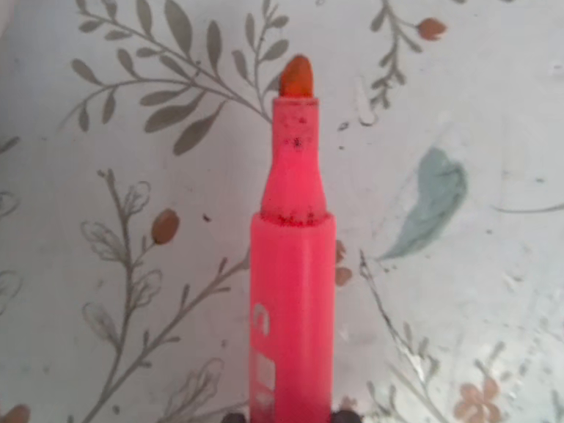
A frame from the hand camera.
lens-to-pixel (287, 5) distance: 4.3 in
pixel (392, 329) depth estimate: 4.8 in
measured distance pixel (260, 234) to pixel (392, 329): 2.1 in
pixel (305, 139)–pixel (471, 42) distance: 2.2 in
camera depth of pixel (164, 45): 4.3 in
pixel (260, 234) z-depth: 3.3 in
